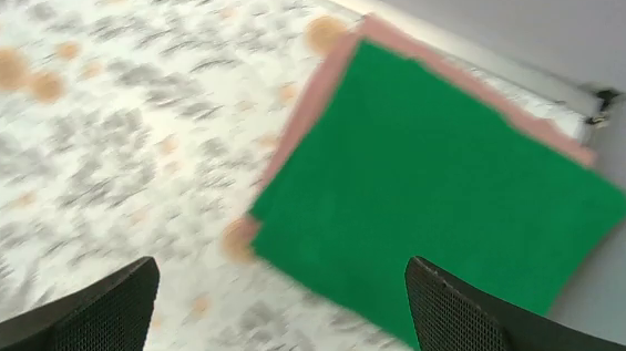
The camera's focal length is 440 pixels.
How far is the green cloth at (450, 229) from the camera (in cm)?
35.9
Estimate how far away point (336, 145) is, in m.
0.341
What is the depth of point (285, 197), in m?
0.338
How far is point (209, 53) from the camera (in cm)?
39.4
